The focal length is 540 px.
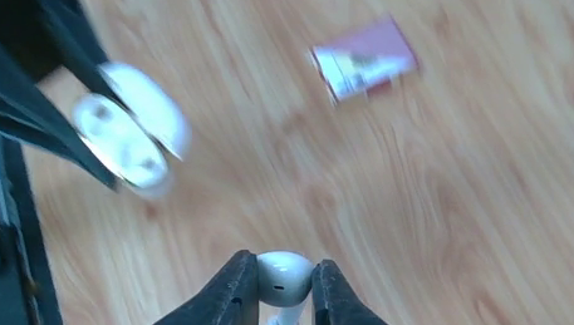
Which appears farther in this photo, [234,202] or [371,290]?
[234,202]

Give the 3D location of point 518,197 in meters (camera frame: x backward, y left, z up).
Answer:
(-0.470, -0.206, -0.031)

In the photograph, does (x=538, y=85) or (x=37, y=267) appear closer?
(x=538, y=85)

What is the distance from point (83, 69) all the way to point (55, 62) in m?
0.046

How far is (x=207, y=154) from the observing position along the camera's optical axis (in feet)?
1.811

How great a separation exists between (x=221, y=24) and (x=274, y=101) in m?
0.121

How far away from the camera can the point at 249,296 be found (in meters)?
0.109

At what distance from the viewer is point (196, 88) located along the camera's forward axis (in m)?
0.588

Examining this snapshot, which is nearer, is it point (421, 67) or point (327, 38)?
point (421, 67)

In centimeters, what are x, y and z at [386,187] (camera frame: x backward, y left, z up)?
(-50.0, -9.3, -2.4)

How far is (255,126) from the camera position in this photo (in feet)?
1.818

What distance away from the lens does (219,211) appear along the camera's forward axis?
0.524 metres

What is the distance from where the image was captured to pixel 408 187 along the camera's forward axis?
49.5cm

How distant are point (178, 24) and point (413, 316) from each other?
1.345 ft

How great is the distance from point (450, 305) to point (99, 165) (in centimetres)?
31.6

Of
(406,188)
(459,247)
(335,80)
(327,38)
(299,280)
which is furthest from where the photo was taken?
(327,38)

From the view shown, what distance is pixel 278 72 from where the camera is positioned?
575mm

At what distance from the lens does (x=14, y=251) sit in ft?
1.814

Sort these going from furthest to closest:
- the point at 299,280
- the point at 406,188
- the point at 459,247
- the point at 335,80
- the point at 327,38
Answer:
the point at 327,38, the point at 335,80, the point at 406,188, the point at 459,247, the point at 299,280

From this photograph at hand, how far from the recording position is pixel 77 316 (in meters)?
0.511

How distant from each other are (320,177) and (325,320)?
42.3 cm

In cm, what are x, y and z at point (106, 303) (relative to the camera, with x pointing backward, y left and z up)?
(-51.0, 17.2, -13.4)

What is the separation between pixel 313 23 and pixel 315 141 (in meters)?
0.141
